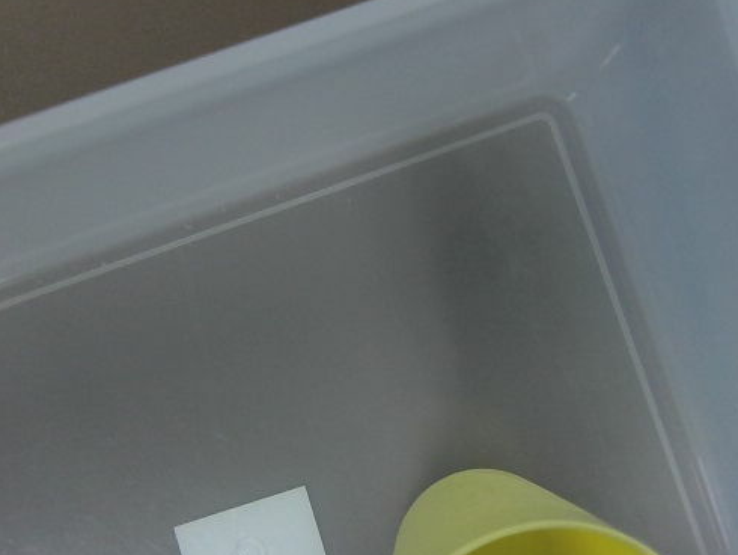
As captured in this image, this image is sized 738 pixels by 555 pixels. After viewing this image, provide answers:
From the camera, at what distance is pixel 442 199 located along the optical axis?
0.773 feet

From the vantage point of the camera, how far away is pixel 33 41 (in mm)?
235

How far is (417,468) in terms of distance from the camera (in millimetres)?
234

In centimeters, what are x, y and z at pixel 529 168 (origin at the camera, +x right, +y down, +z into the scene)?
(5.4, -3.7, 23.6)

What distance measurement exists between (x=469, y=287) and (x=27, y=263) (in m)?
0.144

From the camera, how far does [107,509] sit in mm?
230

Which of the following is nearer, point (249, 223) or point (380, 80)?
point (380, 80)

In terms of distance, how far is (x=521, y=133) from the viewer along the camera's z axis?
236mm

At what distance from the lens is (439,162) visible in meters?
0.235

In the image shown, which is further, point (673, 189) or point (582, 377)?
point (582, 377)

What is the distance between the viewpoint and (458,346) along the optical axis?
0.235 metres

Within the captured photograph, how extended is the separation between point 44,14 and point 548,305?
194 mm

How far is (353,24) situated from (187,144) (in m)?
0.051

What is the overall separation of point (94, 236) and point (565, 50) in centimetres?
15.5

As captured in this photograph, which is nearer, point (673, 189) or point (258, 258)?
point (673, 189)

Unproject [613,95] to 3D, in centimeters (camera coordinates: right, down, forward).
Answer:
(7.3, -5.4, 20.7)

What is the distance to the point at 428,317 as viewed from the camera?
235 mm
